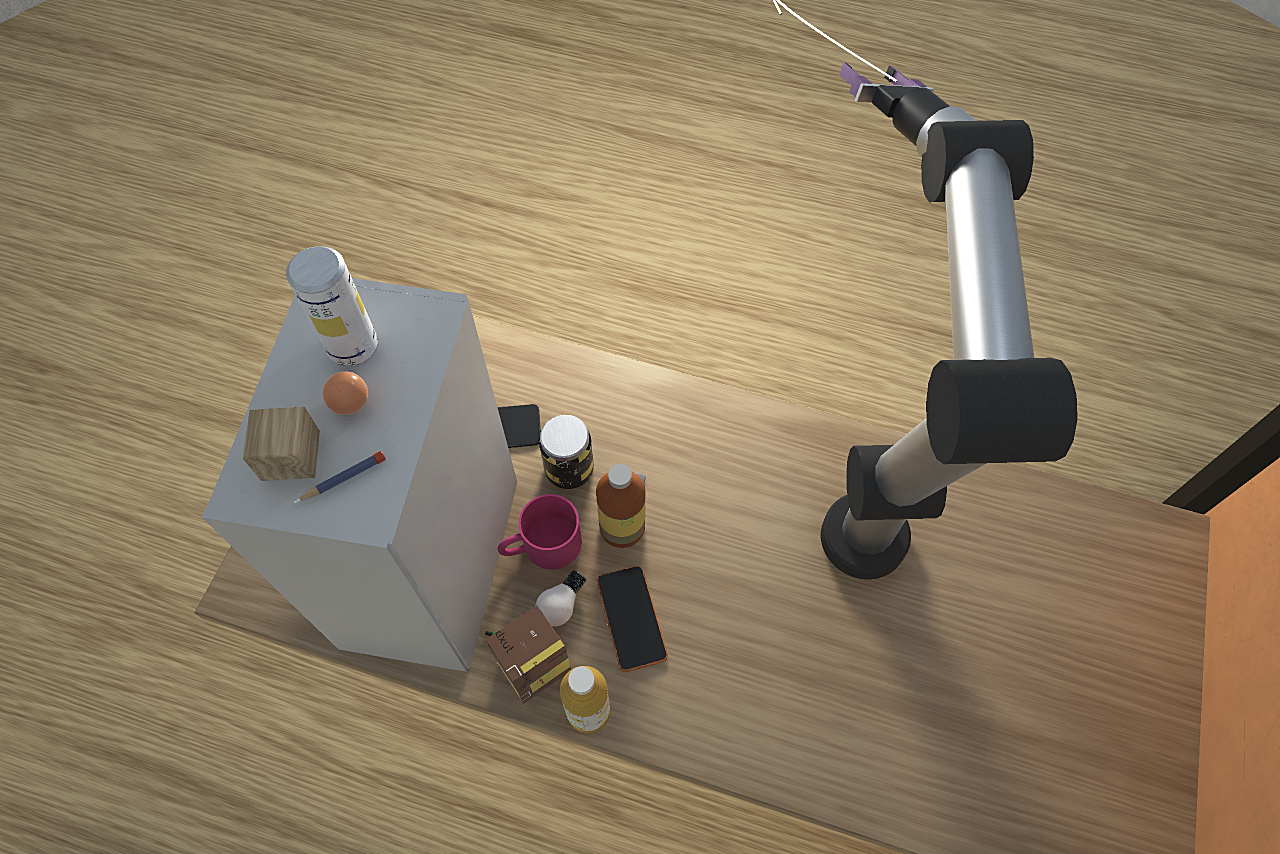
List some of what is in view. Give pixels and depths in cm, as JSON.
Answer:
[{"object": "jar", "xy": [566, 451], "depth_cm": 134.3}, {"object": "ball", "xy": [345, 393], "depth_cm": 92.6}]

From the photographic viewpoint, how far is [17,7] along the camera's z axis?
3.047 meters

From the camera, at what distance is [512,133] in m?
2.821

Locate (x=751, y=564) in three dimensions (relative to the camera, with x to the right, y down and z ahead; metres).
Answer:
(0.159, 0.196, 1.377)

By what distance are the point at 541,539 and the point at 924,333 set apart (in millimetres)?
1464

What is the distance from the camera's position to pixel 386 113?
112.54 inches

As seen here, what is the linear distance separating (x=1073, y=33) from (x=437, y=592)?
2.874 m

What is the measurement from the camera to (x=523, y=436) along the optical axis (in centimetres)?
146.5

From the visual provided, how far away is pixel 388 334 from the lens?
1005 mm

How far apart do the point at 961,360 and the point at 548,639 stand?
2.016 feet

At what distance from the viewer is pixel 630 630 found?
132.4cm

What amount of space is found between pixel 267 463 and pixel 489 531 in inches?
17.43

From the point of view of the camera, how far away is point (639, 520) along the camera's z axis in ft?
4.358

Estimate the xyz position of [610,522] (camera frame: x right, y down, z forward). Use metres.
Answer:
(-0.040, 0.130, 1.313)

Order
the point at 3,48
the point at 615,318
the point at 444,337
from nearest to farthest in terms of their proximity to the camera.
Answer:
the point at 444,337
the point at 615,318
the point at 3,48

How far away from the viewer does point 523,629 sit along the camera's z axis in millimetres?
1207

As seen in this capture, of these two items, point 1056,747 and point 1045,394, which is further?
point 1056,747

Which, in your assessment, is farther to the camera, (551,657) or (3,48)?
(3,48)
